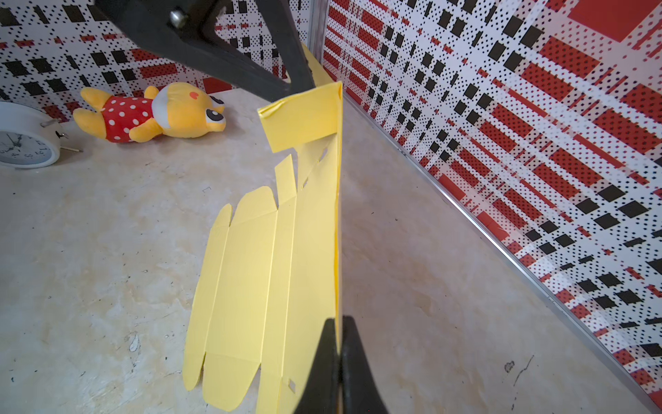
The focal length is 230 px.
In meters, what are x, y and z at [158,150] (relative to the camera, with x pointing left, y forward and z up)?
(0.328, 0.429, 0.089)

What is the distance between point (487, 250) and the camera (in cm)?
45.1

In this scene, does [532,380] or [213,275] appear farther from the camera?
[532,380]

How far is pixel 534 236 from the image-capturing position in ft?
1.493

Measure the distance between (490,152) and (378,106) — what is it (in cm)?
29.3

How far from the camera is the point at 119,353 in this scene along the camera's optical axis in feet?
0.881

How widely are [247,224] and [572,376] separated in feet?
1.727

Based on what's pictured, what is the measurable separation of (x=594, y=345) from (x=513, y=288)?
16.0 cm

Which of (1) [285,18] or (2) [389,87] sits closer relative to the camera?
(1) [285,18]

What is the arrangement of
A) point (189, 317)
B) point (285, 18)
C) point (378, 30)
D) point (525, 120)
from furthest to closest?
point (378, 30)
point (525, 120)
point (189, 317)
point (285, 18)

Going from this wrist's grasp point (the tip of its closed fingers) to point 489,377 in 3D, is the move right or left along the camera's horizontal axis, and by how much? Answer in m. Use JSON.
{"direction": "right", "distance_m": 0.221}

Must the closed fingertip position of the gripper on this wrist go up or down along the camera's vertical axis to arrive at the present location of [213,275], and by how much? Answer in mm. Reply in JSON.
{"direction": "down", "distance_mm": 40}

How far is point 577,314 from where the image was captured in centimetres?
42.9

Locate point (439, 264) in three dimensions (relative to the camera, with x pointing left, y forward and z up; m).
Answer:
(-0.186, 0.415, -0.104)

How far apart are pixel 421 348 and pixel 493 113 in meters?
0.396

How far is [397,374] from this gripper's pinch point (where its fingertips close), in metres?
0.286

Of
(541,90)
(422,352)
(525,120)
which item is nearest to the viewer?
(422,352)

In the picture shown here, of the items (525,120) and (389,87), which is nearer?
(525,120)

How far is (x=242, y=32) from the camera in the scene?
1.820 feet

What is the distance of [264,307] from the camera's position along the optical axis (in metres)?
0.219

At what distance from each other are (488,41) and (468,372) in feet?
1.586

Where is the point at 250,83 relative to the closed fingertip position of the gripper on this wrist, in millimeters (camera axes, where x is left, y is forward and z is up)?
(42, 23, 107)

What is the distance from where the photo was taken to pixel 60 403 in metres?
0.240

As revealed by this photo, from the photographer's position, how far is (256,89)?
120mm

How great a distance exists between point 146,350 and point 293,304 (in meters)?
0.236

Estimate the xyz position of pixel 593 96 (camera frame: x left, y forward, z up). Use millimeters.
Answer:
(-355, 318, 135)

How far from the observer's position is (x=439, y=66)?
1.514 ft
